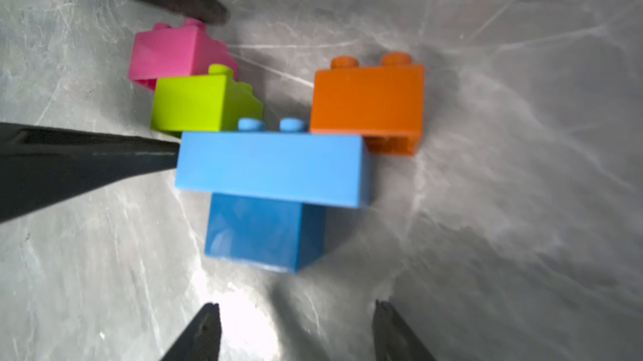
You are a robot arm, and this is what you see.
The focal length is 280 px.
Input: how much distance between gripper fingers and the dark-blue point at x=260, y=230
Give it in centimeters. Leave out the unit.
Output: 3.3
